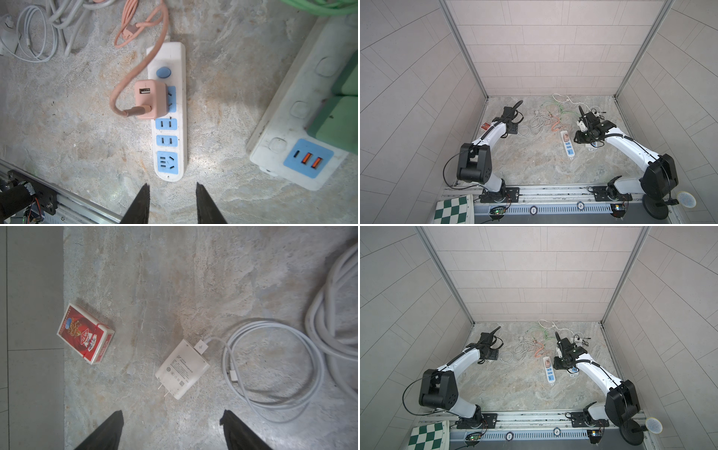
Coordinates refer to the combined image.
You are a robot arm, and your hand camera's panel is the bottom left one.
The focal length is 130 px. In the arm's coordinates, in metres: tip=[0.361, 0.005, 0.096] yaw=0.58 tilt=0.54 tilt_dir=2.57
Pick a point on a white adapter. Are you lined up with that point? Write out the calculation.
White adapter: at (183, 369)
Where the gripper would land: (185, 388)
Offset right in the image ≈ -0.004 m
Offset up in the image ≈ 0.022 m
Image right, in the arm's axes = (cos(yaw), sin(yaw)) = (cos(0.58), sin(0.58)) = (0.836, 0.548)
Image up, in the arm's axes = (-sin(yaw), cos(yaw)) = (-0.548, 0.836)
Move = offset right × image right + offset up × image up = -0.004 × (0.836, 0.548) + 0.022 × (-0.548, 0.836) = (-0.015, 0.016) m
Goal = tip + move = (0.361, 0.005) + (-0.015, 0.016) = (0.346, 0.021) m
Distance to move = √((-0.015)² + 0.016²) = 0.022 m
Lined up (within 0.02 m)? 0.022 ≥ 0.02, so no
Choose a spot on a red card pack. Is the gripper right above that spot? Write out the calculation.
Red card pack: at (85, 333)
Where the gripper would land: (185, 388)
Offset right in the image ≈ -0.159 m
Offset up in the image ≈ 0.067 m
Image right, in the arm's axes = (cos(yaw), sin(yaw)) = (cos(0.58), sin(0.58)) = (0.836, 0.548)
Image up, in the arm's axes = (-sin(yaw), cos(yaw)) = (-0.548, 0.836)
Move = offset right × image right + offset up × image up = -0.159 × (0.836, 0.548) + 0.067 × (-0.548, 0.836) = (-0.170, -0.031) m
Goal = tip + move = (0.361, 0.005) + (-0.170, -0.031) = (0.191, -0.026) m
Distance to move = √((-0.170)² + (-0.031)²) = 0.173 m
Lined up (within 0.02 m)? 0.173 ≥ 0.02, so no
